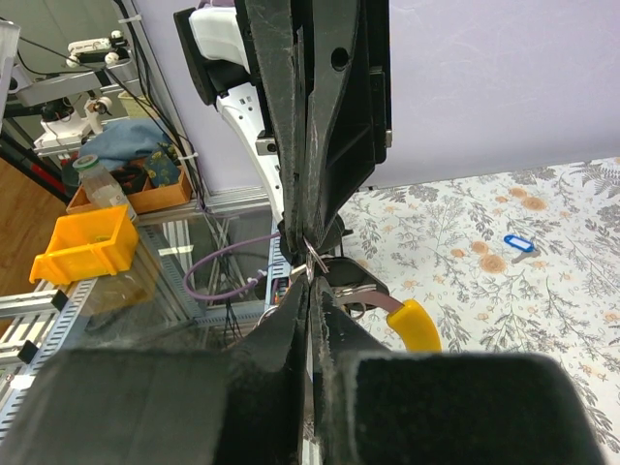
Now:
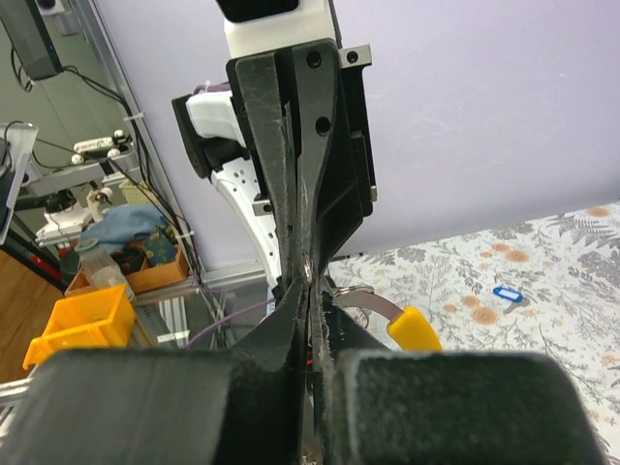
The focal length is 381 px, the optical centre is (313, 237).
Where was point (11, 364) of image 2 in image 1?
[21, 270]
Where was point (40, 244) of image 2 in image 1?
[39, 154]
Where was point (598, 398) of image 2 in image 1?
[594, 354]
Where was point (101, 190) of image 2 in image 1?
[99, 99]
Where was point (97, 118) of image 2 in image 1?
[92, 12]
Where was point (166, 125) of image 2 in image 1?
[167, 31]
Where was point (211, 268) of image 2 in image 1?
[215, 193]
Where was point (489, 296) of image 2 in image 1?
[499, 244]
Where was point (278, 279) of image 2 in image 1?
[285, 214]
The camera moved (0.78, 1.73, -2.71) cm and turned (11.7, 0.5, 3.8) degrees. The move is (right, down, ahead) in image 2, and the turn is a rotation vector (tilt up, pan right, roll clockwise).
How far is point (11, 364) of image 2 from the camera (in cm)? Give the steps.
Same point in image 1: (21, 270)
Lens distortion: small
Without the rotation = (21, 270) rotated by (-11.7, -0.5, -3.8) degrees = (8, 372)
Shift in y = 372 - 364 = 8 px, too small to triangulate
Estimated depth ≈ 175.3 cm
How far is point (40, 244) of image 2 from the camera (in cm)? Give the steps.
Same point in image 1: (39, 154)
Lens distortion: small
Without the rotation = (39, 154) rotated by (-11.7, -0.5, -3.8) degrees = (37, 251)
Shift in y = 251 - 244 = 7 px, too small to triangulate
Estimated depth ≈ 125.2 cm
